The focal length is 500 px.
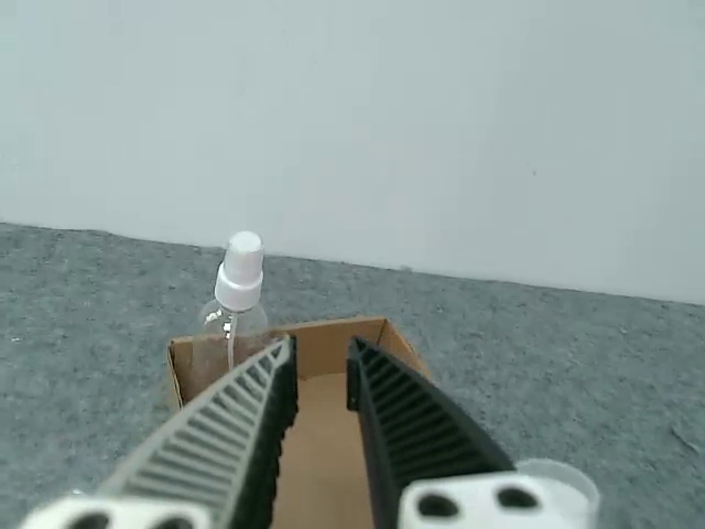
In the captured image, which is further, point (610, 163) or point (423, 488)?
point (610, 163)

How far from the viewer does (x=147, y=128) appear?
46.8cm

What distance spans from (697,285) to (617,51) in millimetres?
369

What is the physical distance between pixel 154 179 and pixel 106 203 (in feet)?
0.190

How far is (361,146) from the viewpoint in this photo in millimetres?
502

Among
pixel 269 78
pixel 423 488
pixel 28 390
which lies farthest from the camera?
pixel 269 78

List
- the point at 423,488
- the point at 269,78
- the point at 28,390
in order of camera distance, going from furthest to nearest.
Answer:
the point at 269,78, the point at 28,390, the point at 423,488

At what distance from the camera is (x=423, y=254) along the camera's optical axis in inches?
23.11

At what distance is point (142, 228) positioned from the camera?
524mm

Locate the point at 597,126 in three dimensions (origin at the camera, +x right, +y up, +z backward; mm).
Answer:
(254, 145, -514)

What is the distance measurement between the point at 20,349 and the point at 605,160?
570mm

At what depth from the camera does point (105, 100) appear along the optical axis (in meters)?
0.449

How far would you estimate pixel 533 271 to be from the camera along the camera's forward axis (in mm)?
620

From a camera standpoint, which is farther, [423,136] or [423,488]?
[423,136]

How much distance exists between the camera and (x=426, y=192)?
0.543 meters

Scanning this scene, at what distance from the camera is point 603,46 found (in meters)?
0.462

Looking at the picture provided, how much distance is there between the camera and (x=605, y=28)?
45.2 centimetres

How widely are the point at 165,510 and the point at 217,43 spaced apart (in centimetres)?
43.2

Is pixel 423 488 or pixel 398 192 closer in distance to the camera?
pixel 423 488

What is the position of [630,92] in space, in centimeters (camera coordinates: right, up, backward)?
(27.6, 17.3, -49.2)

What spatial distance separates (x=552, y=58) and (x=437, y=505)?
489mm

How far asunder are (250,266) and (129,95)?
279 mm

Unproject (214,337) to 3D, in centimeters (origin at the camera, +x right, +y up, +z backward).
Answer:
(-8.0, -4.1, -29.2)
